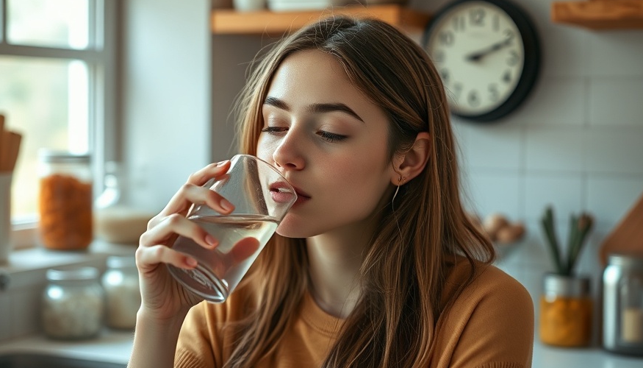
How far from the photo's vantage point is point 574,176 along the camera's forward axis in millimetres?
2365

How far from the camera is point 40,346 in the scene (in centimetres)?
199

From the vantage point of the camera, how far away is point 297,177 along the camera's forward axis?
1.18m

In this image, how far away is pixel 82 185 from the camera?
2.24 metres

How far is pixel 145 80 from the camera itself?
2575 millimetres

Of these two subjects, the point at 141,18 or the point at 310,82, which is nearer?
the point at 310,82

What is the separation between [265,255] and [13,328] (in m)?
0.87

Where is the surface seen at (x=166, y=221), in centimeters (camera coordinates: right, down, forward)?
(-19, 5, 105)

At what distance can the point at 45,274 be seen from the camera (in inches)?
82.9

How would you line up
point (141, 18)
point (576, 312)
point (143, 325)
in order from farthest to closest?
1. point (141, 18)
2. point (576, 312)
3. point (143, 325)

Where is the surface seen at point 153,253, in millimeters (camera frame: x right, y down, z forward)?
(-211, 87, 1079)

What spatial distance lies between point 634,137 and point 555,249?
38cm

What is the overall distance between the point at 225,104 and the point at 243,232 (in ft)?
5.17

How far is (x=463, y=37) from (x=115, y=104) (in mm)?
1056

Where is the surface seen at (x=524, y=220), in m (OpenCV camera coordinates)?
(0.58, 0.10, 2.44)

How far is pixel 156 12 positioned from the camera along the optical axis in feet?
8.32

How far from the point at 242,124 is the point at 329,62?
275 millimetres

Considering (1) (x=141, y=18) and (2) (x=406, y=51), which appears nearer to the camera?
(2) (x=406, y=51)

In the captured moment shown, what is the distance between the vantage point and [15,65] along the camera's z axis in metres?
2.30

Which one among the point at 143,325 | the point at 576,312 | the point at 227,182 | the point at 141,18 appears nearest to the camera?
the point at 227,182

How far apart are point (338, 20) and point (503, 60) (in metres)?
1.14

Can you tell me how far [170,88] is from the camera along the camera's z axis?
8.30 feet

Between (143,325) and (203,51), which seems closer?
(143,325)
